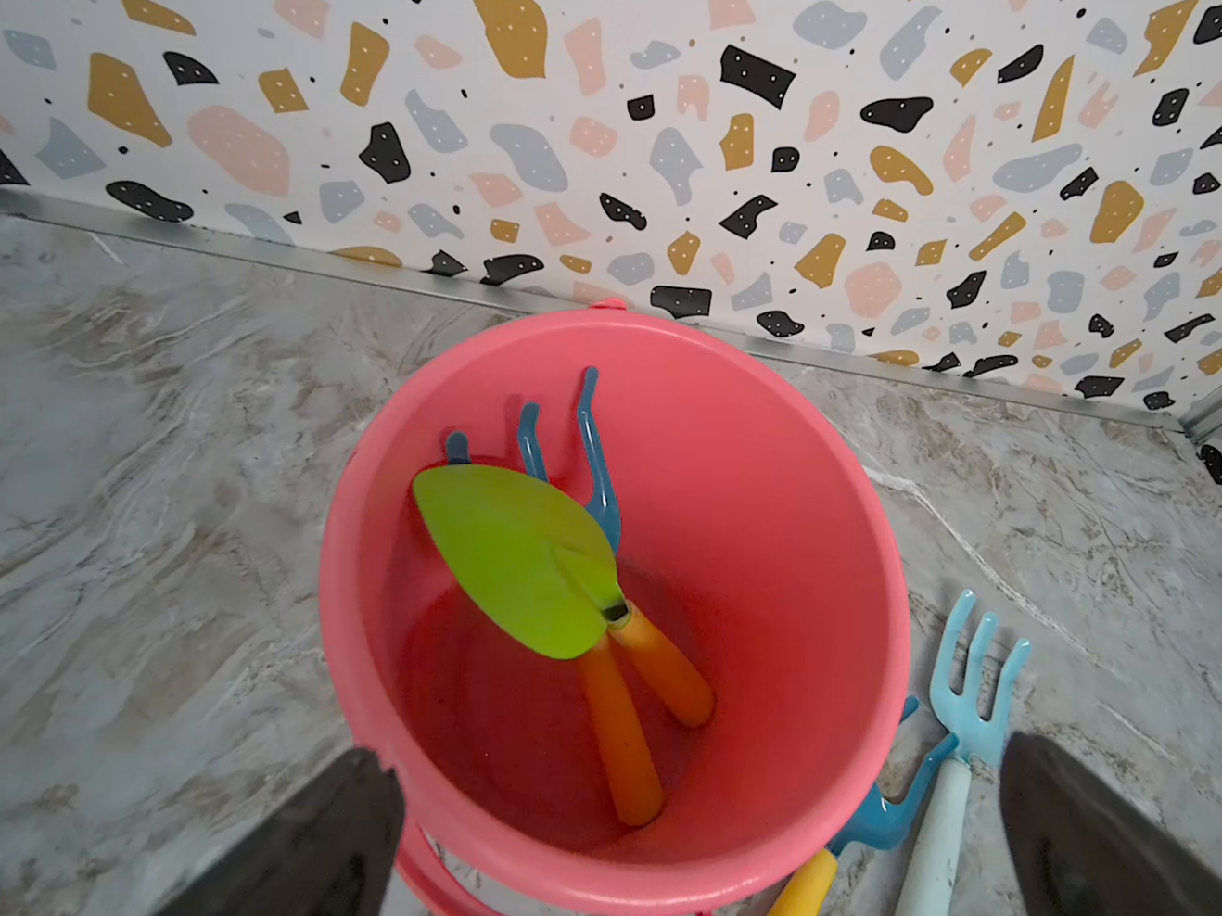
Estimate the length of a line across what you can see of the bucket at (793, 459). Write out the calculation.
True span ≈ 19.7 cm
Edges: (322, 631), (910, 631)
Span in the image = 910 - 322 = 588 px
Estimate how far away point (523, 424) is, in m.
0.278
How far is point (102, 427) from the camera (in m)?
0.352
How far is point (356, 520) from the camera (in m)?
0.196
